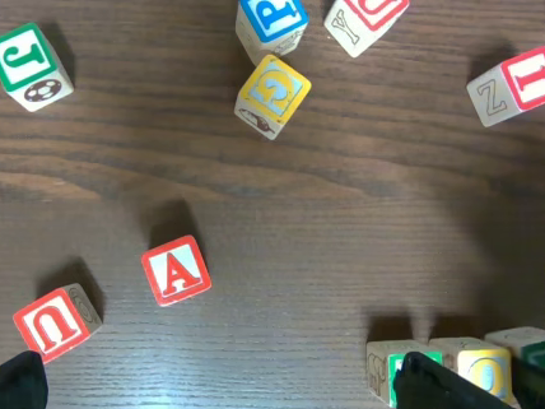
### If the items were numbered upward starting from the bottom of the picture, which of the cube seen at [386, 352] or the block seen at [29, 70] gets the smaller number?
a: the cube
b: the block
a: the cube

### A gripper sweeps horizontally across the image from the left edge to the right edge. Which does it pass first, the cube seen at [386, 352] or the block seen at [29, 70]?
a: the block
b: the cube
a: the block

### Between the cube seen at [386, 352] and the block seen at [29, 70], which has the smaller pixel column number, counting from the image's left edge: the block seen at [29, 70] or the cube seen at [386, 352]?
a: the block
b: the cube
a: the block

